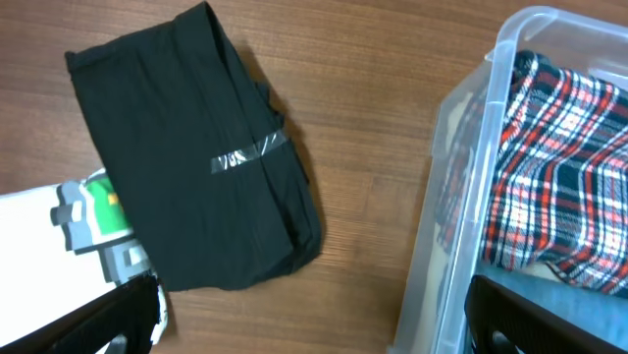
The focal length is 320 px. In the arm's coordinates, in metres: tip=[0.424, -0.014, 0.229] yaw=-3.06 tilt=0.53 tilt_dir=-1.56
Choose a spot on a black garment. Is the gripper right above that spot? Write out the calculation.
Black garment: at (195, 157)
Where the gripper would land: (304, 229)
Offset right in the picture ≈ -0.099 m
Offset up in the picture ≈ 0.064 m
Picture right, in the arm's axes = (cos(yaw), sin(yaw)) = (cos(-3.06), sin(-3.06)) = (-0.997, -0.082)
Picture up, in the arm's axes = (-sin(yaw), cos(yaw)) = (0.082, -0.997)
Move = offset right × picture right + offset up × picture up = -0.099 × (-0.997, -0.082) + 0.064 × (0.082, -0.997) = (0.104, -0.056) m
New position = tip + move = (0.424, -0.014) + (0.104, -0.056) = (0.528, -0.070) m
Distance to move = √(0.104² + (-0.056)²) = 0.118 m
Lined up (within 0.02 m)? 0.118 ≥ 0.02, so no
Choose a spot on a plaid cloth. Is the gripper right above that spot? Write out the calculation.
Plaid cloth: at (559, 187)
Where the gripper would land: (304, 229)
Offset right in the picture ≈ 0.213 m
Offset up in the picture ≈ 0.041 m
Picture right, in the arm's axes = (cos(yaw), sin(yaw)) = (cos(-3.06), sin(-3.06)) = (-0.997, -0.082)
Picture up, in the arm's axes = (-sin(yaw), cos(yaw)) = (0.082, -0.997)
Move = offset right × picture right + offset up × picture up = 0.213 × (-0.997, -0.082) + 0.041 × (0.082, -0.997) = (-0.209, -0.058) m
New position = tip + move = (0.424, -0.014) + (-0.209, -0.058) = (0.215, -0.072) m
Distance to move = √((-0.209)² + (-0.058)²) = 0.217 m
Lined up (within 0.02 m)? 0.217 ≥ 0.02, so no
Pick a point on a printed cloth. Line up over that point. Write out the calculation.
Printed cloth: at (88, 211)
Where the gripper would land: (304, 229)
Offset right in the picture ≈ -0.199 m
Offset up in the picture ≈ 0.014 m
Picture right, in the arm's axes = (cos(yaw), sin(yaw)) = (cos(-3.06), sin(-3.06)) = (-0.997, -0.082)
Picture up, in the arm's axes = (-sin(yaw), cos(yaw)) = (0.082, -0.997)
Move = offset right × picture right + offset up × picture up = -0.199 × (-0.997, -0.082) + 0.014 × (0.082, -0.997) = (0.200, 0.002) m
New position = tip + move = (0.424, -0.014) + (0.200, 0.002) = (0.624, -0.012) m
Distance to move = √(0.200² + 0.002²) = 0.200 m
Lined up already (within 0.02 m)? 0.200 ≥ 0.02, so no
